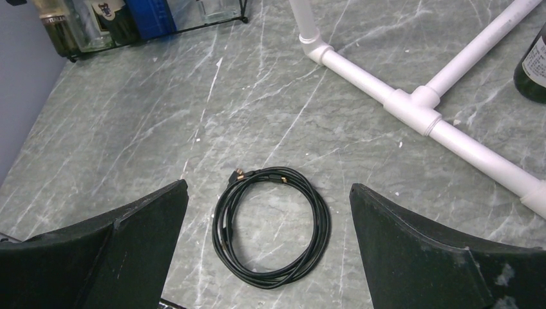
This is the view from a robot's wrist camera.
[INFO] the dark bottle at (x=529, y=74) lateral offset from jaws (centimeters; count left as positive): -29.1
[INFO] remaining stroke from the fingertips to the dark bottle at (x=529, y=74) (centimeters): 19.1
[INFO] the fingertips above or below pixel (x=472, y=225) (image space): above
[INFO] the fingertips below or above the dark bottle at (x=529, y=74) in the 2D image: below
